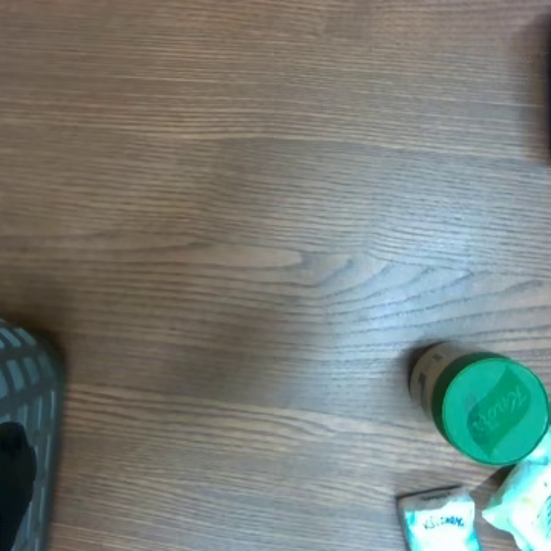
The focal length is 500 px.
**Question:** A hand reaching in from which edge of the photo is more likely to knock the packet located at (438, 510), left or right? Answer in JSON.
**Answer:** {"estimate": "right"}

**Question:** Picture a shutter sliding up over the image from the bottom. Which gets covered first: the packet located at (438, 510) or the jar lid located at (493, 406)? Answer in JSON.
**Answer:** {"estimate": "the packet"}

